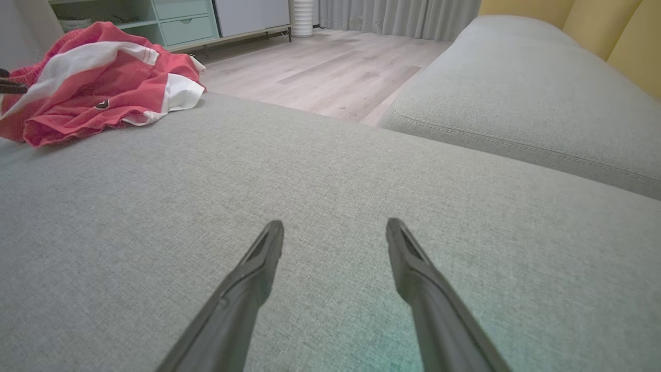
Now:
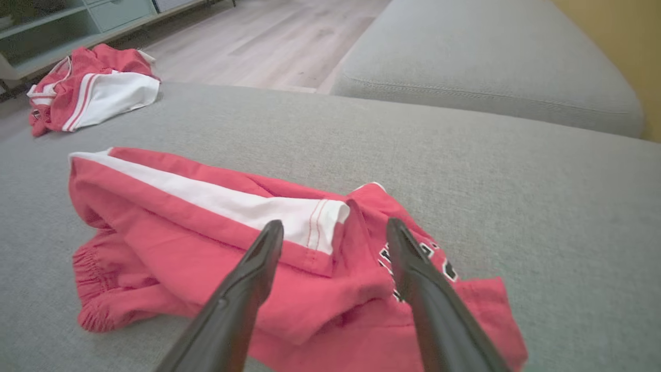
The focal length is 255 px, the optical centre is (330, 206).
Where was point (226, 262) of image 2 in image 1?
hidden
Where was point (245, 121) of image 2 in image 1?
[286, 139]
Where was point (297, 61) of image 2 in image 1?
[341, 97]
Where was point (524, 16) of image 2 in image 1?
[592, 79]
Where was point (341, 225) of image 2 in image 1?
hidden
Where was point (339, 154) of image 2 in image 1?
[395, 194]
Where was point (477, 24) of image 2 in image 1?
[543, 79]
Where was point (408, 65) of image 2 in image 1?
[468, 110]
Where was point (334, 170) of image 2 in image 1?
[389, 215]
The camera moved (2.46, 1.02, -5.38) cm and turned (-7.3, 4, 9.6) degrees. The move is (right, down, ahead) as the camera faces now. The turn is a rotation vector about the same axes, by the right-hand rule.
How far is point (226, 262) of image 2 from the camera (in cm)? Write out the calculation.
Match in image 1: hidden, so can't triangulate
Depth ≈ 14.4 cm
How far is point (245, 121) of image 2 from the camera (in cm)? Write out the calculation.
Match in image 1: (286, 139)
Lens distortion: small
Without the rotation = (286, 139) rotated by (7.3, -4, -9.6) degrees = (251, 112)
Parallax in y = 112 - 121 = -9 px, too small to triangulate
Depth ≈ 31.2 cm
